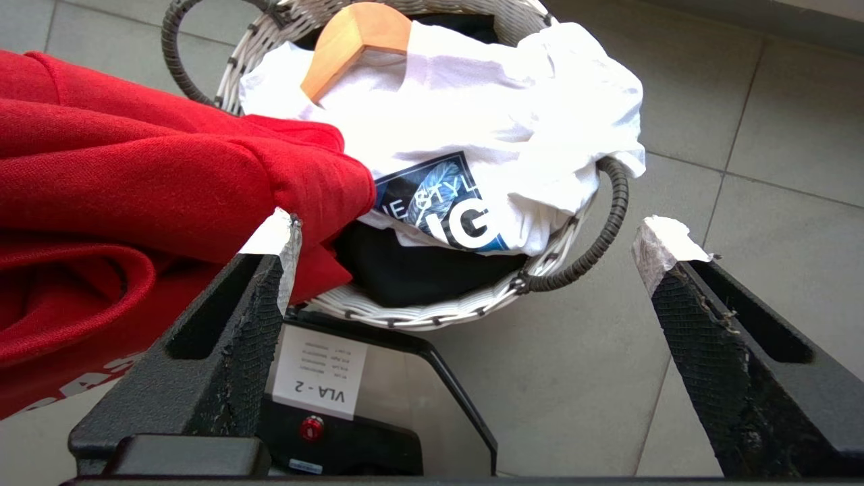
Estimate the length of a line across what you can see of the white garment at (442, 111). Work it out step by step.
Actual span ≈ 20.5 cm
Edge pixels: (441, 244), (443, 28)
Span in the image = √((443 − 441)² + (244 − 28)²) = 216 px
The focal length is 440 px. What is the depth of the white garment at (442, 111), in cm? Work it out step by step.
Depth = focal length × actual span / span in the image = 440 × 20.5 / 216 = 41.8 cm
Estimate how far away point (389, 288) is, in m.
0.46
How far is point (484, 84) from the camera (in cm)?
41.3
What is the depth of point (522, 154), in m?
0.41
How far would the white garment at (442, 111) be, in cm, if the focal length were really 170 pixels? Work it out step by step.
Depth = focal length × actual span / span in the image = 170 × 20.5 / 216 = 16.1 cm
